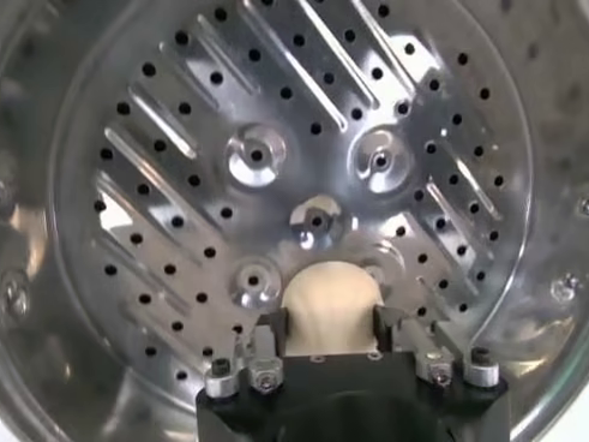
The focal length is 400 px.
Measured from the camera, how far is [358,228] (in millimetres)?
245

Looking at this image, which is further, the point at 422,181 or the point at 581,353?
the point at 422,181

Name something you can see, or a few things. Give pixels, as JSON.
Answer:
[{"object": "bun", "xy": [335, 309]}]

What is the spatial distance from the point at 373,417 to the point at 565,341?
13.9 centimetres

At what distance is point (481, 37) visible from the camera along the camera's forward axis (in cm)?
24.0

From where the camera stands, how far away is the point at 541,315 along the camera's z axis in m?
0.219

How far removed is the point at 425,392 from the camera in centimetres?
13.7

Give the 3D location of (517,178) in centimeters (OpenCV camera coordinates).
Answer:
(13.8, -2.6, 23.9)

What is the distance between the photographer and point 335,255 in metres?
0.241

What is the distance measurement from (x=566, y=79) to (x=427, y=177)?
88 millimetres

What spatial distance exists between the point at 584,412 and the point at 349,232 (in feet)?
1.346

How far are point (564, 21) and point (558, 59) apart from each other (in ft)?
0.068

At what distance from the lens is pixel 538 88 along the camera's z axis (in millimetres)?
212

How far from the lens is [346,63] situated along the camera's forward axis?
0.239 meters

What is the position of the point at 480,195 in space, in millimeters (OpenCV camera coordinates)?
(121, -17, 253)

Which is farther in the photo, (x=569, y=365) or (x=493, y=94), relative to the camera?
(x=493, y=94)

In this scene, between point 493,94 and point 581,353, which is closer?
point 581,353

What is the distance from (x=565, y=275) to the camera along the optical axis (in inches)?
8.43
